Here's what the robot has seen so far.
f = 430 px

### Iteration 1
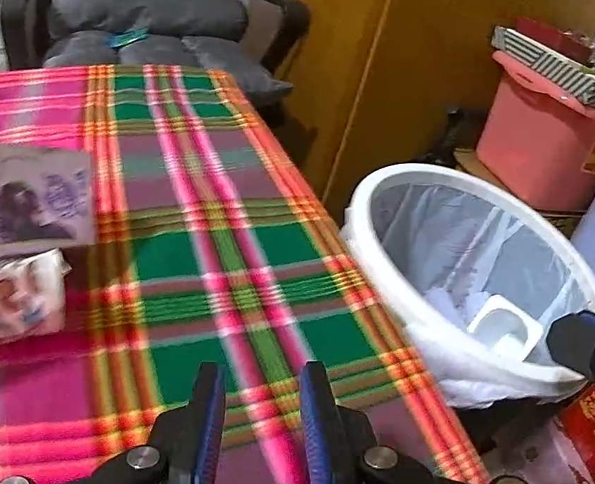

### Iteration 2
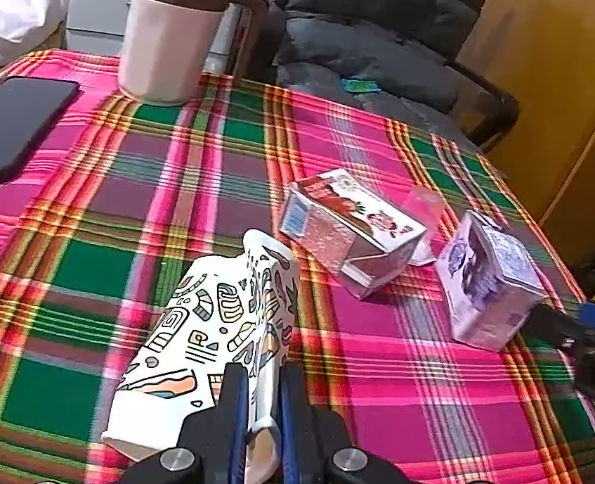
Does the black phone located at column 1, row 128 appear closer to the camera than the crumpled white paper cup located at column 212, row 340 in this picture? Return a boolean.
False
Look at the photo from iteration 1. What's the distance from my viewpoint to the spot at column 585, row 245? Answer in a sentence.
The distance from the camera to the spot at column 585, row 245 is 0.592 m.
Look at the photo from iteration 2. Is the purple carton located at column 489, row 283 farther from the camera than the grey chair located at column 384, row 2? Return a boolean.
False
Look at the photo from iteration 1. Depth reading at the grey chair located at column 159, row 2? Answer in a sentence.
The depth at the grey chair located at column 159, row 2 is 0.724 m.
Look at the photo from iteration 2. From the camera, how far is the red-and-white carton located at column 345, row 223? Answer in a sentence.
The distance from the camera to the red-and-white carton located at column 345, row 223 is 0.231 m.
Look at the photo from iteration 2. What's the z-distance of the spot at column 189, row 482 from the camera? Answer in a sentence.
Measured from the camera, the spot at column 189, row 482 is 0.071 m away.
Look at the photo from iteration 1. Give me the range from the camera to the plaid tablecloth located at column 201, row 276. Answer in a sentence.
The distance from the camera to the plaid tablecloth located at column 201, row 276 is 0.228 m.
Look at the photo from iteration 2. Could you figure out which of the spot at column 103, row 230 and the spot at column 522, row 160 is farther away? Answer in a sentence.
Ranking the spot at column 103, row 230 and the spot at column 522, row 160 by depth, the farther comes out as the spot at column 522, row 160.
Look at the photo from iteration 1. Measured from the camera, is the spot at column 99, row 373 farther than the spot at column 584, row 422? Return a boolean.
False
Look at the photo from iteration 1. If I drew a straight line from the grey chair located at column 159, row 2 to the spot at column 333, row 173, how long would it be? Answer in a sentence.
The straight-line distance between the grey chair located at column 159, row 2 and the spot at column 333, row 173 is 0.481 m.
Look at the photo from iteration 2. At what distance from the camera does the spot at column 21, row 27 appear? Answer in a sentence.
Relative to the camera, the spot at column 21, row 27 sits at a depth of 0.652 m.
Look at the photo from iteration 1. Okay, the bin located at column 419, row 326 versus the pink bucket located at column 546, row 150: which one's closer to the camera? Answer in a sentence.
Of the bin located at column 419, row 326 and the pink bucket located at column 546, row 150, the camera is closer to the bin.
